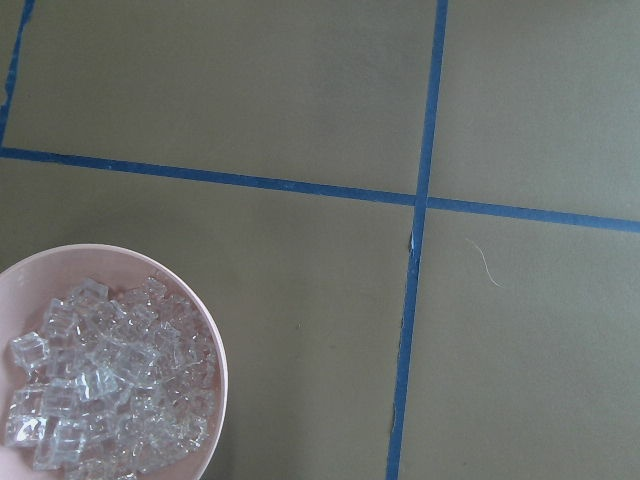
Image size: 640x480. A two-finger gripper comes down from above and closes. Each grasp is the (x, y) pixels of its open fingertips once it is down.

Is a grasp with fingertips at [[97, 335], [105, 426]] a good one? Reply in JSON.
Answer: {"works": true}

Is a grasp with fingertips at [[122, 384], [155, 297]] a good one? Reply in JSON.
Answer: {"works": false, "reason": "finger_hits_object"}

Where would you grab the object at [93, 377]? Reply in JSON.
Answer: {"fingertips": [[72, 391], [150, 359]]}

